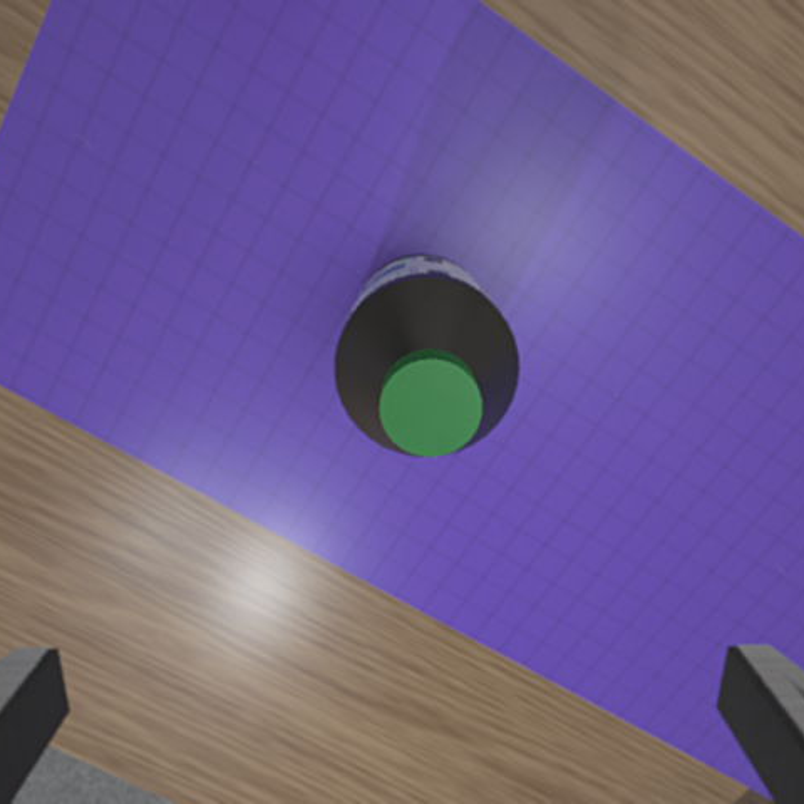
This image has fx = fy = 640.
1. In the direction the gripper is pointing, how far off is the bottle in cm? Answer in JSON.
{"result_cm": 10.3}
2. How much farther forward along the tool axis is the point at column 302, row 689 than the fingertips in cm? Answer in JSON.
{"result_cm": 24.6}
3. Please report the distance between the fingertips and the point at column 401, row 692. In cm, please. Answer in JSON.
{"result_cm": 33.3}
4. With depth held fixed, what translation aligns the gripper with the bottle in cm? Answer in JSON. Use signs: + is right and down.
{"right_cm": 0.9, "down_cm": -1.5}
